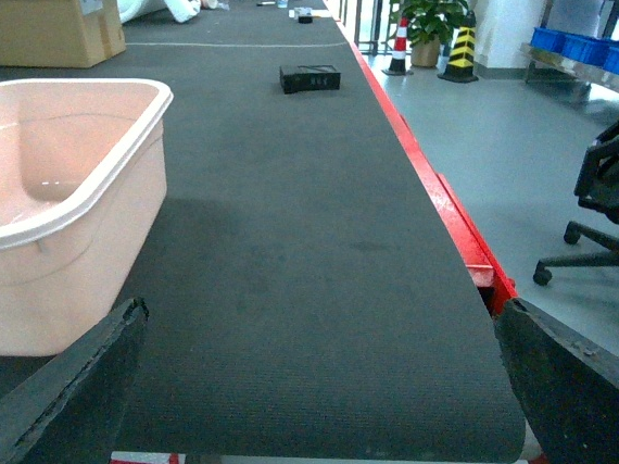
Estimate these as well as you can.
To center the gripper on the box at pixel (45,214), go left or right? left
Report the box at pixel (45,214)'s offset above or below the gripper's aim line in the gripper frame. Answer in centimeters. down 6.4 centimeters
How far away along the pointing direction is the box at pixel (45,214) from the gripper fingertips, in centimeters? 15.0 centimeters
